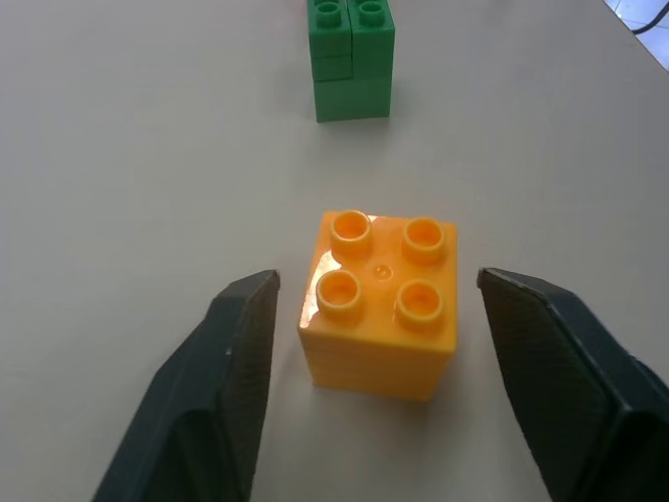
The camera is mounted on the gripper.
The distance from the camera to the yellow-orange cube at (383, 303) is 87 millimeters.
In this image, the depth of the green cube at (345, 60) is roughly 150 millimeters.
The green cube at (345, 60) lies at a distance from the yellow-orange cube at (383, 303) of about 103 millimeters.
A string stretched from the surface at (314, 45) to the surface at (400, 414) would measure 124 millimeters.
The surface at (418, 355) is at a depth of 84 millimeters.
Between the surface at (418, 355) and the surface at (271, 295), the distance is 35 millimeters.
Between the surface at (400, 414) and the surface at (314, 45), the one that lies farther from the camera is the surface at (314, 45).
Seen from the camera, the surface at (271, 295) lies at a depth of 94 millimeters.
